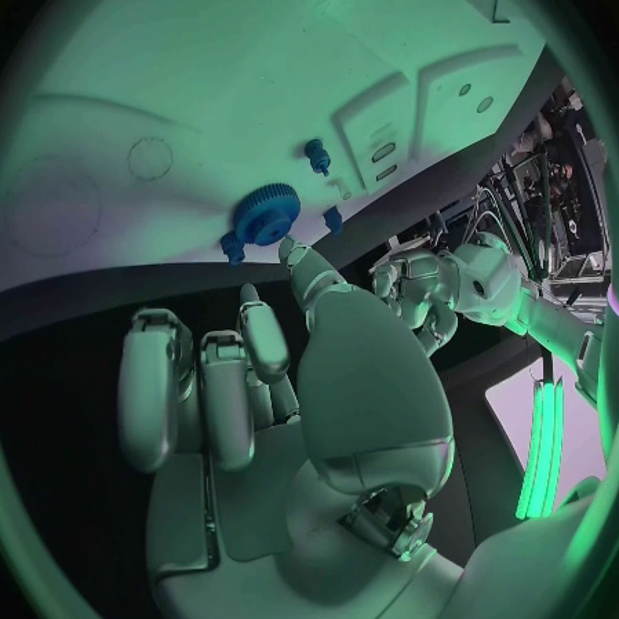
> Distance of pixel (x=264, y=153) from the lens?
roughly 97 millimetres
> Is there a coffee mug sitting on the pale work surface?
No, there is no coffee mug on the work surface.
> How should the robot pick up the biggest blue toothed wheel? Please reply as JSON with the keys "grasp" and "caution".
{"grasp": "Pinch it by the outer rim from opposite sides with the thumb and fingers", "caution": "Use gentle force on the teeth and avoid knocking the smaller blue parts nearby"}
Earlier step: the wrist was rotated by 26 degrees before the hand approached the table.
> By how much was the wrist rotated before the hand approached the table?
The wrist was rotated by 26 degrees.
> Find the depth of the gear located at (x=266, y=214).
roughly 135 millimetres
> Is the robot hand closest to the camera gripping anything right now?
It doesn't appear to be gripping anything, though its thumb tip is very close to the large blue gear and may be touching it.
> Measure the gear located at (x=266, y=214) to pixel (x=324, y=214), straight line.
roughly 98 millimetres
